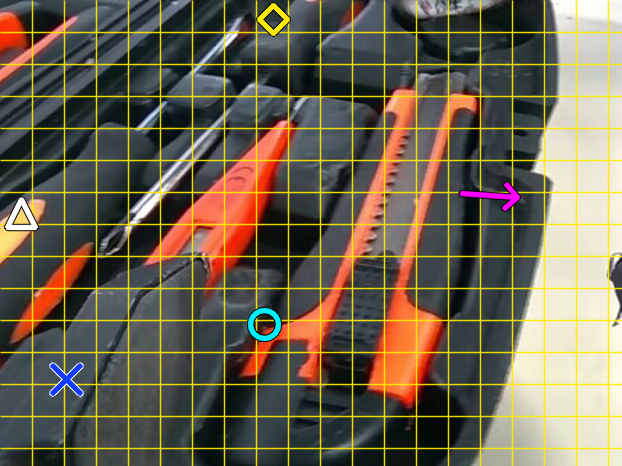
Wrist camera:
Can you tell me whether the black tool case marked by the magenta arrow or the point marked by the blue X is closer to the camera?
point marked by the blue X
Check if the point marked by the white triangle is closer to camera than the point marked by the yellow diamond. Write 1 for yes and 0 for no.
1
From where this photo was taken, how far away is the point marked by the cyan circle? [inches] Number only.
5.4
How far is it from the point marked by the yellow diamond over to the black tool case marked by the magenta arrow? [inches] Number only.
6.4
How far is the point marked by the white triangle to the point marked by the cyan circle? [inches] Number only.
2.8
